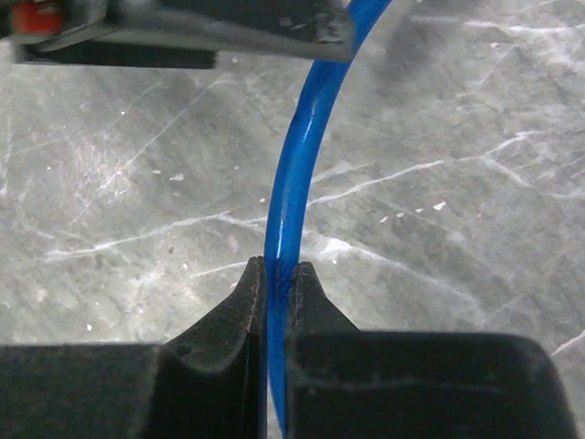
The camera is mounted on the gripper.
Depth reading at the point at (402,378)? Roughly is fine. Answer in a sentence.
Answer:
From the lens, the point at (402,378) is about 0.03 m away.
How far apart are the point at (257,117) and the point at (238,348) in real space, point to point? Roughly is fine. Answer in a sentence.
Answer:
In the real scene, the point at (257,117) and the point at (238,348) are separated by 0.18 m, point to point.
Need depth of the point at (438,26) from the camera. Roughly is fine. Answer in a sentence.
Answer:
The photo places the point at (438,26) at a depth of 0.23 m.
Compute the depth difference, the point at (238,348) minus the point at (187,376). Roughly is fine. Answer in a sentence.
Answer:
The point at (238,348) is more remote from the camera than the point at (187,376) by 0.03 m.
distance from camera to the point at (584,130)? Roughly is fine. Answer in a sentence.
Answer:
The point at (584,130) sits 0.23 m from the camera.
